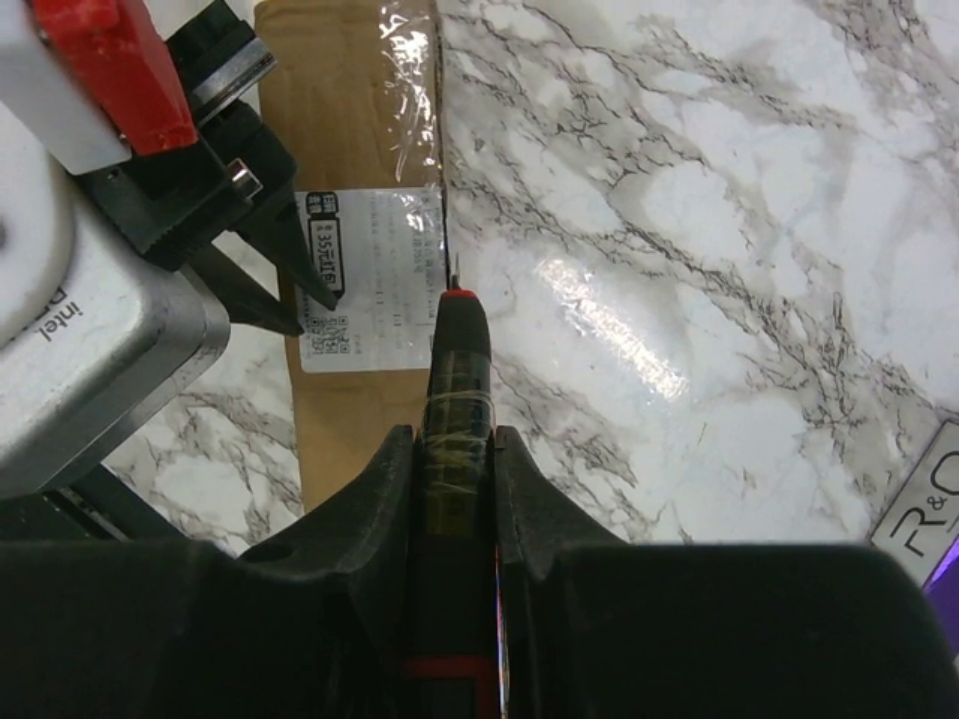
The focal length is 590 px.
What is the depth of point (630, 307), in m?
0.325
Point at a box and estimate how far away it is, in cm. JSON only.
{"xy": [348, 98], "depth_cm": 23.2}
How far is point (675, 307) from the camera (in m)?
0.325
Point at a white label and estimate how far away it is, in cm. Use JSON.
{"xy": [378, 250], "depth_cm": 24.3}
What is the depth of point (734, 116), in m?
0.309
